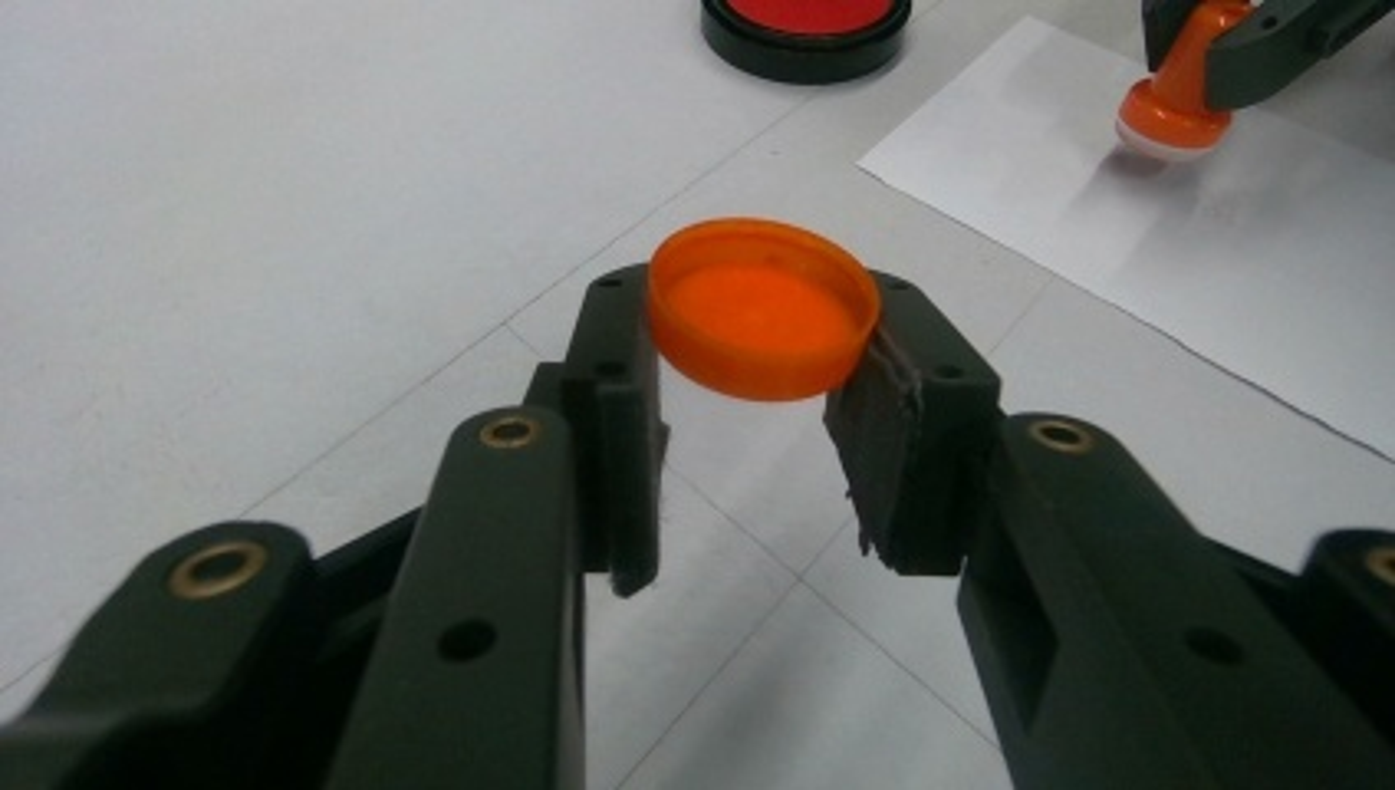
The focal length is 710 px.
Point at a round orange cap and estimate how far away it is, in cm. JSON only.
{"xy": [758, 314], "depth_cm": 9.7}
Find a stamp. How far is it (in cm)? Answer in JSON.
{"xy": [1172, 100], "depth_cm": 18.0}
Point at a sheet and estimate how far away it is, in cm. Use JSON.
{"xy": [1222, 268], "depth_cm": 18.4}
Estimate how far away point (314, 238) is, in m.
0.19
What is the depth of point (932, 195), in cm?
19.7
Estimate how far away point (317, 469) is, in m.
0.15
